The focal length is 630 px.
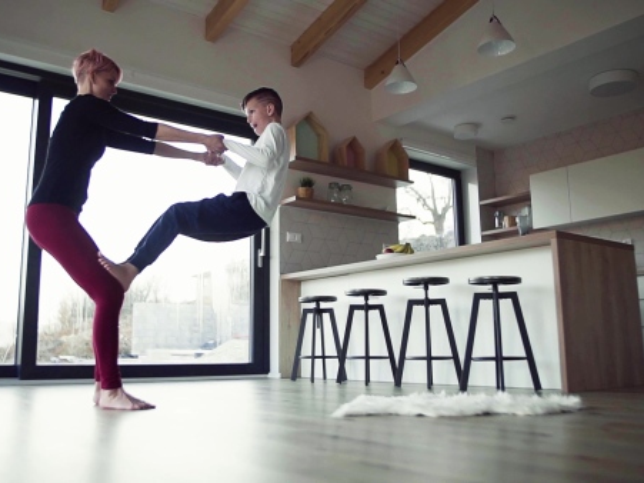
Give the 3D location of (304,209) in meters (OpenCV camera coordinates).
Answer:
(-0.16, -0.29, 5.75)

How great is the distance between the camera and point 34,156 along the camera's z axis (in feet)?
14.4

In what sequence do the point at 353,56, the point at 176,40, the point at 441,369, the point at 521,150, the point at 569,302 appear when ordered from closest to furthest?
the point at 569,302
the point at 441,369
the point at 176,40
the point at 353,56
the point at 521,150

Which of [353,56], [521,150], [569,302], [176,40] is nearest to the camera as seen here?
[569,302]

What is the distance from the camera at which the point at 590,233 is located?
22.6 ft

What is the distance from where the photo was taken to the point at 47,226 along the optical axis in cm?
234

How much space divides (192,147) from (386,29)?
2196 millimetres

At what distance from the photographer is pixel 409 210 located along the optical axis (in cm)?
710

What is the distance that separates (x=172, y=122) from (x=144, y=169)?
1.56ft

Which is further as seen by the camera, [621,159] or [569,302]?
[621,159]

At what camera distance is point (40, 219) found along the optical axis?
2345mm

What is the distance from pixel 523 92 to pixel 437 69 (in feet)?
2.85

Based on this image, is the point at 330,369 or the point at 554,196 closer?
the point at 330,369

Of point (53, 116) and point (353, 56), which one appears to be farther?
point (353, 56)

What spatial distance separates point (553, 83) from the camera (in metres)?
5.88

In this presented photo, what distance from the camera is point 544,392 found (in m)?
3.37

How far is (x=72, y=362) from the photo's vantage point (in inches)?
173

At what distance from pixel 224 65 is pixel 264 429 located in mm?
4174

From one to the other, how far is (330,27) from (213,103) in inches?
48.2

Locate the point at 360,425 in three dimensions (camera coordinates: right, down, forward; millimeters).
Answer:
(116, 555, 1903)

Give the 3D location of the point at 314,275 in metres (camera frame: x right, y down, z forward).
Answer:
(-0.06, 0.28, 5.20)

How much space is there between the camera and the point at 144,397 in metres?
3.07

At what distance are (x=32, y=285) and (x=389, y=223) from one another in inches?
139
